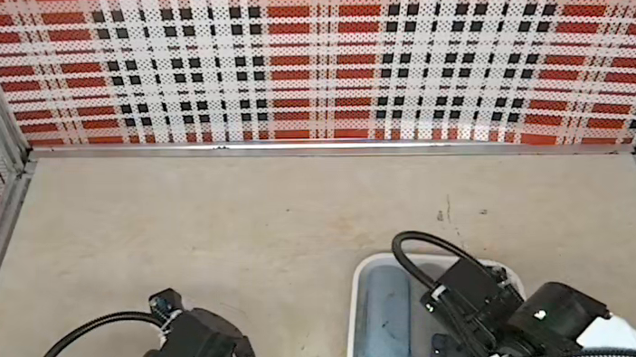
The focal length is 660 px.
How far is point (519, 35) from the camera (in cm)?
111.2
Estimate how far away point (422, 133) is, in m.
1.281
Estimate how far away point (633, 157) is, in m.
1.238
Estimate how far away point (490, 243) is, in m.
1.095
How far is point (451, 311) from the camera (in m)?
0.618
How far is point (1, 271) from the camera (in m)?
1.077
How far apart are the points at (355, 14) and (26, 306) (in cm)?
70.3
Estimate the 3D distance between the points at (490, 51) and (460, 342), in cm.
65.9
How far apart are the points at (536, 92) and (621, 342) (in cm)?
77.0
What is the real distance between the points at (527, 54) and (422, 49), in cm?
18.0
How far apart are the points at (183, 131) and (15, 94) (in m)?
0.302
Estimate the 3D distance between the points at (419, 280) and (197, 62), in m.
0.669
